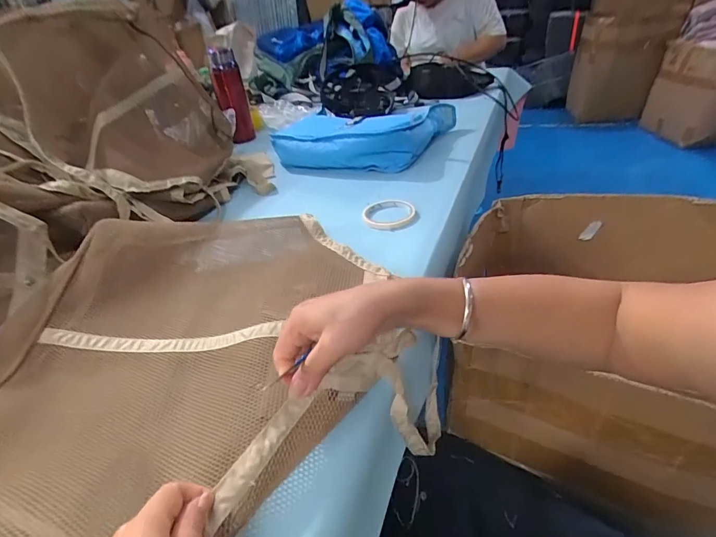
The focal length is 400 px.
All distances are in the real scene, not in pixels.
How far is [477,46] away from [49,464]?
5.712 feet

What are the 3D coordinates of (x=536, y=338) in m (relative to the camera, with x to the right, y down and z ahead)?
(0.154, 0.061, 0.343)

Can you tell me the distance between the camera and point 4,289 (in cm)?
48.8

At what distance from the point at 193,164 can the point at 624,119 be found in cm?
257.5

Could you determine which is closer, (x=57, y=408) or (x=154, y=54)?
(x=57, y=408)

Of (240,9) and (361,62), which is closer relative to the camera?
(361,62)

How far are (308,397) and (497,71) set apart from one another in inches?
51.52

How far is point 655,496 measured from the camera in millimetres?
462

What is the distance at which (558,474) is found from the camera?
0.512 metres

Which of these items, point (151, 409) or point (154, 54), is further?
point (154, 54)

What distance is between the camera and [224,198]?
0.773m

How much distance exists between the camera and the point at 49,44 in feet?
2.192

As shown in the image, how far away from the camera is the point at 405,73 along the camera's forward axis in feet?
3.920

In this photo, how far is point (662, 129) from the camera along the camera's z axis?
201.2cm

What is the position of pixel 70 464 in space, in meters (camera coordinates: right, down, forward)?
(-0.249, 0.170, 0.344)

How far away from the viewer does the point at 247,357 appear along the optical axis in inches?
16.51

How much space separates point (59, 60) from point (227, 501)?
0.785 m

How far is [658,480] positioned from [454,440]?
0.237 meters

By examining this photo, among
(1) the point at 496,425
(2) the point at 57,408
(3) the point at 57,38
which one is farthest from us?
(3) the point at 57,38

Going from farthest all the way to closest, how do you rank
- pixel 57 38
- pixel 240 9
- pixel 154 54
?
pixel 240 9 → pixel 154 54 → pixel 57 38

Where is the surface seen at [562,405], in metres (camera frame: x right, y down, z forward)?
(0.237, 0.159, 0.461)

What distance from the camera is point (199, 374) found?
1.383 ft

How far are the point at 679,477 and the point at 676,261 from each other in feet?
1.517
